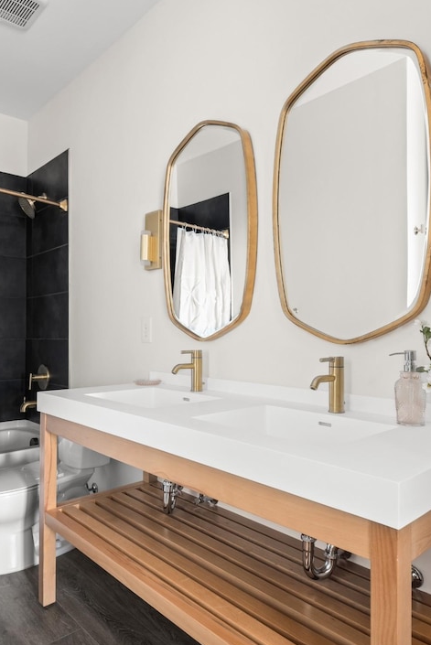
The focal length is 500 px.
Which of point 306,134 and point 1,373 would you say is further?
point 1,373

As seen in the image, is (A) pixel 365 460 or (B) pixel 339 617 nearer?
(A) pixel 365 460

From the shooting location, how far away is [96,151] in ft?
8.61

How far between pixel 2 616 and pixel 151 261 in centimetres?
144

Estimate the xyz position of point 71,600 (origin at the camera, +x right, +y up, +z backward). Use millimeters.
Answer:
(-538, -1041, -1917)

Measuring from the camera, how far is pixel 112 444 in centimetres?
152

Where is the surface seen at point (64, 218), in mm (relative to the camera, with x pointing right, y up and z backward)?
(-878, 609, -2930)

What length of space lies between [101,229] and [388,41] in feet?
5.49

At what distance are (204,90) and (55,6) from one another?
34.3 inches

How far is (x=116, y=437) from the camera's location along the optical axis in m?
1.50

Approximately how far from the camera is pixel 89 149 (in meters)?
2.69

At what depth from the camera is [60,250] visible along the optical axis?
2.96 meters

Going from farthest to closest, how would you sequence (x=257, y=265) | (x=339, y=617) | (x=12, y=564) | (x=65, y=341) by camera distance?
(x=65, y=341) > (x=12, y=564) > (x=257, y=265) > (x=339, y=617)

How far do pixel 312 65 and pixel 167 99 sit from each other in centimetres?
80

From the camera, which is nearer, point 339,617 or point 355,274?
point 339,617

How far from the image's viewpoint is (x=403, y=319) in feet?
4.21

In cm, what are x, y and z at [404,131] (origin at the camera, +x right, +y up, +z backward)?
(49, 49, -127)

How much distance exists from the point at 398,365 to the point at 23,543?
1800mm

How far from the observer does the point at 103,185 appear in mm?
2564

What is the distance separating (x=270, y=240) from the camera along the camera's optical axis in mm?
1673

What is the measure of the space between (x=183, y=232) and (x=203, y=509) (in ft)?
3.47

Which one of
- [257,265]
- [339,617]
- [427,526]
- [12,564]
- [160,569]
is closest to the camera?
[427,526]

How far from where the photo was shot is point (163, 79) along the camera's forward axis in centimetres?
215
